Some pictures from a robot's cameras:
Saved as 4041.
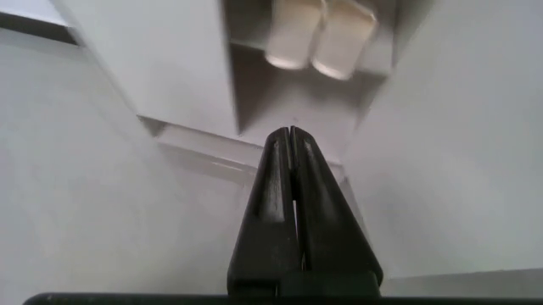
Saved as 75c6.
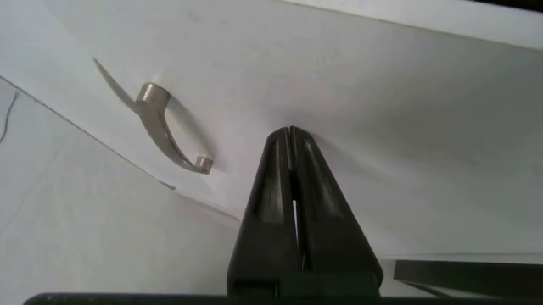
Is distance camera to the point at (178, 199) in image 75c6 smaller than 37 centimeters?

no

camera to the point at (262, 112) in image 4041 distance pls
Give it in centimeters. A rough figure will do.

69 centimeters or so.

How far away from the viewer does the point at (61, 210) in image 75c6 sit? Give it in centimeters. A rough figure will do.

Maybe 88 centimeters.

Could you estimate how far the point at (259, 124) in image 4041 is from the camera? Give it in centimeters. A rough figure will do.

Maybe 68 centimeters.

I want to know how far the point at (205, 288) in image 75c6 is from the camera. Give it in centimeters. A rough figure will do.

Roughly 78 centimeters from the viewpoint.

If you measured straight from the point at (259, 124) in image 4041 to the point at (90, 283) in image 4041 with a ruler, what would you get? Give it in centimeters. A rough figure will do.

60 centimeters

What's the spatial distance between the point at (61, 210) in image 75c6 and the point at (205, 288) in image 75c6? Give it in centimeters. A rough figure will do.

That's roughly 53 centimeters.

